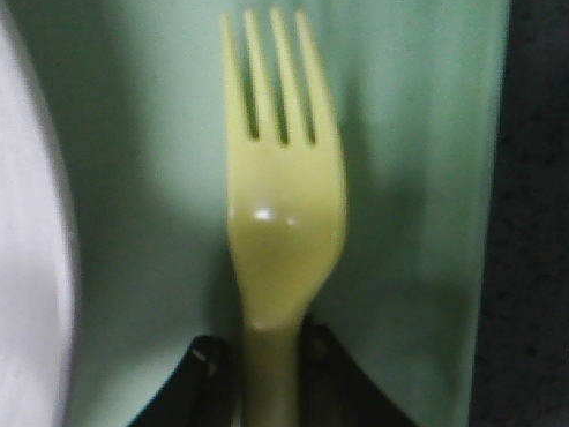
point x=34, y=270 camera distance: 4 inches
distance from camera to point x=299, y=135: 4 inches
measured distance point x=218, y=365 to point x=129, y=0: 3 inches
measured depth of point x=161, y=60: 4 inches
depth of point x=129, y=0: 4 inches
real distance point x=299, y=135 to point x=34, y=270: 2 inches
